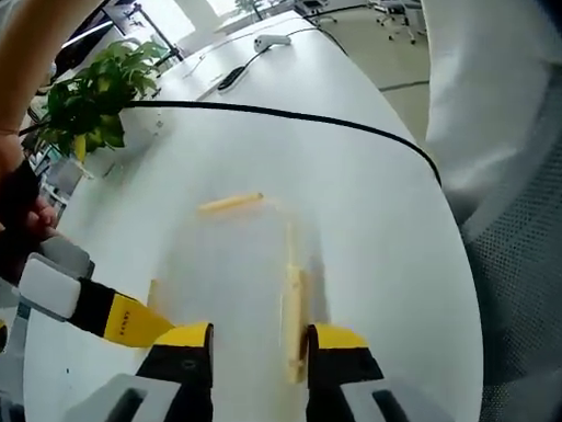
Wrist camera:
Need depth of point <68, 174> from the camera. 1723 mm
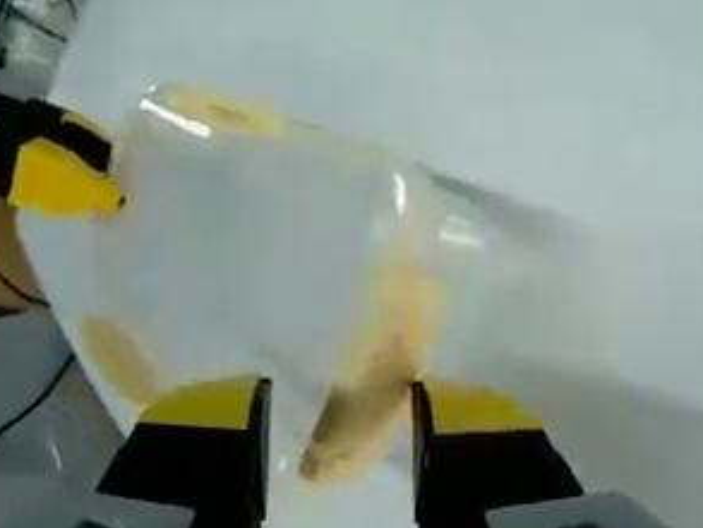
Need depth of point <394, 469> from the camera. 192 mm
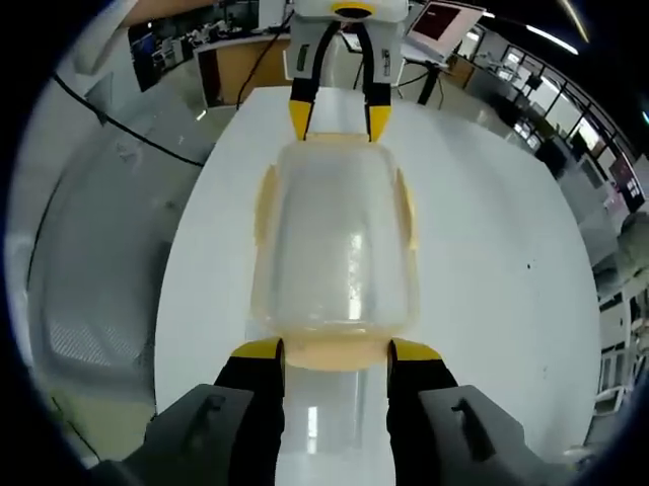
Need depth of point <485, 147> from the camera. 441 mm
